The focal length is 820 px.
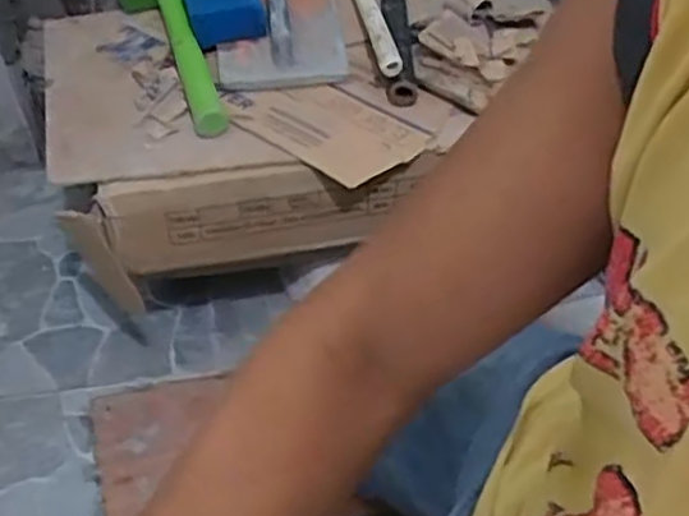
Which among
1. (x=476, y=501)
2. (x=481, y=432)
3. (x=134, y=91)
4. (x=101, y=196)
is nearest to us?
(x=476, y=501)

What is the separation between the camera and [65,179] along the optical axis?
0.75 m

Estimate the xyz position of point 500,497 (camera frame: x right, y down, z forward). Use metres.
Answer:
(0.096, 0.150, 0.532)

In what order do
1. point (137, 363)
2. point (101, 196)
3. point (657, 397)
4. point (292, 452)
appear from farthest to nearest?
point (137, 363)
point (101, 196)
point (292, 452)
point (657, 397)

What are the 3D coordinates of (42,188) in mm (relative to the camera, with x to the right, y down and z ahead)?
(-416, -96, 1095)

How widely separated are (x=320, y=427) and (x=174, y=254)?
470mm

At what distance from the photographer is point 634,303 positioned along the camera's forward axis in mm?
268

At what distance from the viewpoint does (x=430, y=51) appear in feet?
2.89

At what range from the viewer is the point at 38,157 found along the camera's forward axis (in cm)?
111.3

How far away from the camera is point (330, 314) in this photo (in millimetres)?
371

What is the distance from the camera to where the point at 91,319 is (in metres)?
0.99

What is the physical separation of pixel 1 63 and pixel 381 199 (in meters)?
0.54

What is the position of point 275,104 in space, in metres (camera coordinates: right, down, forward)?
(-0.071, -0.157, 0.834)

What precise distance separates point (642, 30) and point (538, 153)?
5.6cm

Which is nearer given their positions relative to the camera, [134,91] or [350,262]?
[350,262]

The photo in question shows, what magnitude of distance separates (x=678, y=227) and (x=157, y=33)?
2.570 feet

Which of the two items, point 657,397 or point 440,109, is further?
point 440,109

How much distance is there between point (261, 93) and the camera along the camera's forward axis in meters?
0.84

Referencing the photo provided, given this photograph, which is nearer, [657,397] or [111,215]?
[657,397]

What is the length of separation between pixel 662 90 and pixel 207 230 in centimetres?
60.0

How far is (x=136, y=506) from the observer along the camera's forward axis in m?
0.84

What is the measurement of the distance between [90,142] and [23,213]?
14.14 inches

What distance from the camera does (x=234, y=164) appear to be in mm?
782
